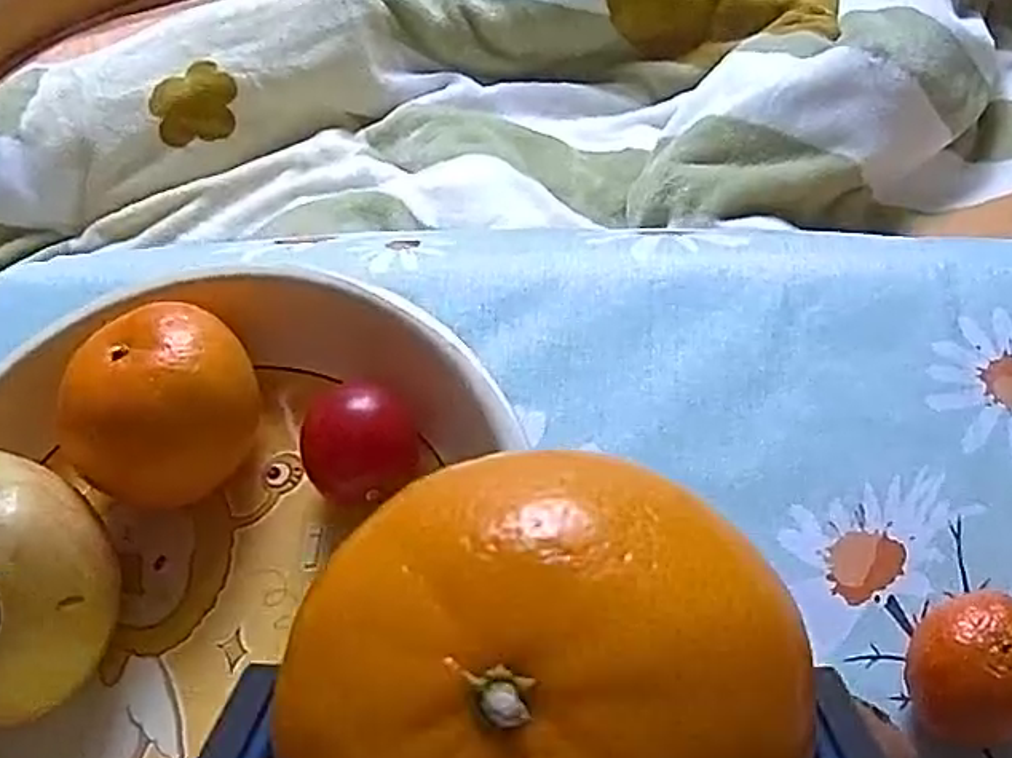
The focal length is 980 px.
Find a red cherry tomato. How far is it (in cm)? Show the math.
Location: (358, 436)
Endpoints: (310, 476), (406, 408)
Size in pixels = √((406 − 310)² + (476 − 408)²) = 118 px
Physical size ≈ 3.0 cm
Distance = focal length × physical size / size in pixels = 980 × 3.0 / 118 = 24.9 cm
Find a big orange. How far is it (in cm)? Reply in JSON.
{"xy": [545, 702], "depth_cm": 8.4}
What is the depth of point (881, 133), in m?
0.49
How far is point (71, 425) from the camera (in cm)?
24.2
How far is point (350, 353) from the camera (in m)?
0.27
